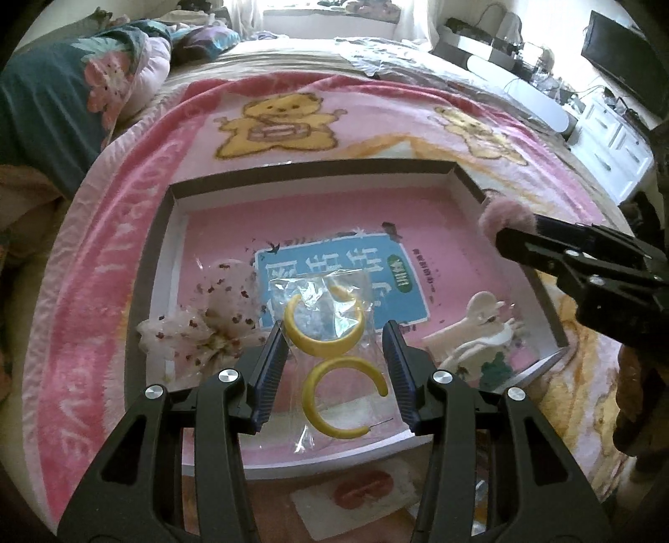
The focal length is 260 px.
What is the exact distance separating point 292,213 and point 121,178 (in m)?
0.27

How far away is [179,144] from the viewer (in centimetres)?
29.4

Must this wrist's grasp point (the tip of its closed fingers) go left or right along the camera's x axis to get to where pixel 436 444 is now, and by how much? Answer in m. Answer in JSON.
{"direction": "right", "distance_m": 0.028}

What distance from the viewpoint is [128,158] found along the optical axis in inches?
10.30

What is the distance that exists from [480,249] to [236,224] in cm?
23.3

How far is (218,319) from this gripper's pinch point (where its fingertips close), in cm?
7.2

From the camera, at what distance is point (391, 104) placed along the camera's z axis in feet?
1.36

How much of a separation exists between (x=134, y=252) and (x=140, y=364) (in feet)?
0.43

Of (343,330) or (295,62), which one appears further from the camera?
(295,62)

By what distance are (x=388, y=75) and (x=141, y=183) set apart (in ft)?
1.93

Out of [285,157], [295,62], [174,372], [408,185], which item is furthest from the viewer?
[295,62]

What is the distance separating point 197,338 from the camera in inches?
5.17

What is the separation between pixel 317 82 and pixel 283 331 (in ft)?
1.66

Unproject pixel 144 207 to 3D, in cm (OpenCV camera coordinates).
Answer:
(-21.4, -6.6, 22.7)

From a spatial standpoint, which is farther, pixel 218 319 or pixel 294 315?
pixel 218 319

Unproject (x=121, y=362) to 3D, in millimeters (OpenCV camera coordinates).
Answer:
(-165, 75, 139)

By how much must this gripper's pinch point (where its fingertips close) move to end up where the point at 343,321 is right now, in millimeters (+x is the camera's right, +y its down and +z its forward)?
(4, -11, -20)

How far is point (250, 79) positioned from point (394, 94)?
296mm

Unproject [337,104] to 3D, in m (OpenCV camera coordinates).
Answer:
(0.006, -0.283, 0.389)

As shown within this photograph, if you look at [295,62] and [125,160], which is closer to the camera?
[125,160]

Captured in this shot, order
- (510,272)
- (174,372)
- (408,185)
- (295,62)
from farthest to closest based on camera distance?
(295,62)
(408,185)
(510,272)
(174,372)

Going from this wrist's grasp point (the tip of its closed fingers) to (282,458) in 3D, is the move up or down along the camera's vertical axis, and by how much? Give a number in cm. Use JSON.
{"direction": "down", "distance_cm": 7.9}

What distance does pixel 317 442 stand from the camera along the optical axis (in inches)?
4.99

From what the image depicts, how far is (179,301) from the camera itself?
6.78 inches

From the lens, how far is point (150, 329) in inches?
4.74

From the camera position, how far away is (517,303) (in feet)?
0.62

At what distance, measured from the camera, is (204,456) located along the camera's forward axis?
0.139ft
